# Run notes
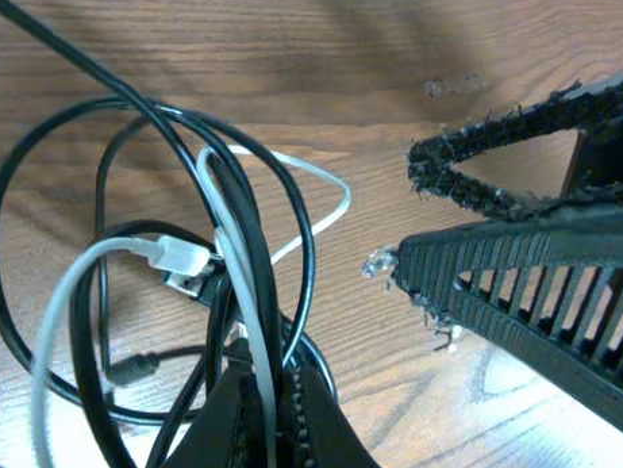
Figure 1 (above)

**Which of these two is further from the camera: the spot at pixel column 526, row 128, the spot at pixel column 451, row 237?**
The spot at pixel column 526, row 128

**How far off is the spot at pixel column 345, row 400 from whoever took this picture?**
31.0 cm

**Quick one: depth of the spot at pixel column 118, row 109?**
25.1 cm

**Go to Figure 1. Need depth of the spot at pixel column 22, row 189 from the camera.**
22.0 cm

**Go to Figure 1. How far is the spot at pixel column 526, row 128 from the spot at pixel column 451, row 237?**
8.2 cm

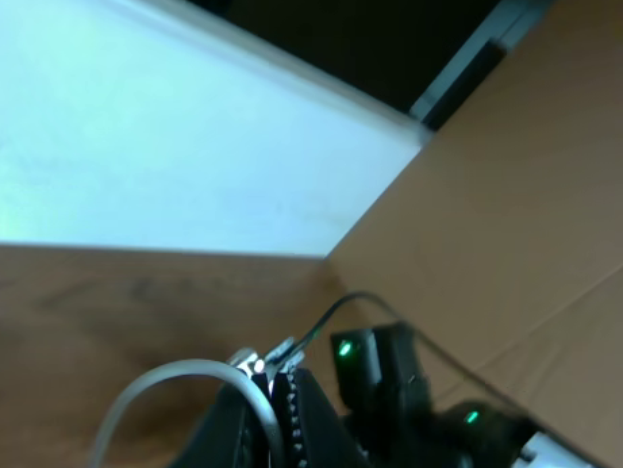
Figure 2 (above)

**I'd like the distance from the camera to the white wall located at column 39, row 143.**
49.0 cm

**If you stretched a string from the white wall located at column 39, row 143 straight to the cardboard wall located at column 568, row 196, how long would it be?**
83.0 cm

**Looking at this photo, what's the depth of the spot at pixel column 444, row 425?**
31.6 cm

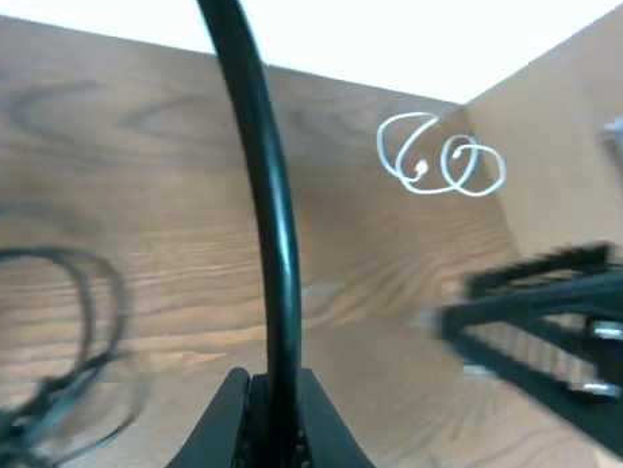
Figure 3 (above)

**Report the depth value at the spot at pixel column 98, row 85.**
42.1 cm

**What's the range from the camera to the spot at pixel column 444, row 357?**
61.6 cm

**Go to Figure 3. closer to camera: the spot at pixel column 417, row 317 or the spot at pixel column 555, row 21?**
The spot at pixel column 417, row 317

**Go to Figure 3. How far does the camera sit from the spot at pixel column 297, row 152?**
57.0 cm

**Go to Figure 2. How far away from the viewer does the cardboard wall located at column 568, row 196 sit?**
80.6 cm

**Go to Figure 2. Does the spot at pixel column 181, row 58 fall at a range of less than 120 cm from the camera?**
Yes

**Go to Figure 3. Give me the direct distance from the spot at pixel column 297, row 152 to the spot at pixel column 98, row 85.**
24.9 cm

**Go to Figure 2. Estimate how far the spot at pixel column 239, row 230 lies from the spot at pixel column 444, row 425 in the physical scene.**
59.0 cm

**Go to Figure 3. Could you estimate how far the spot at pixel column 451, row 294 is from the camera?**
67.7 cm

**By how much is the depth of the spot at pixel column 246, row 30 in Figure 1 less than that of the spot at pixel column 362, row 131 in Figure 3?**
36.9 cm

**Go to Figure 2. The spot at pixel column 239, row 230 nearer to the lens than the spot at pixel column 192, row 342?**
No

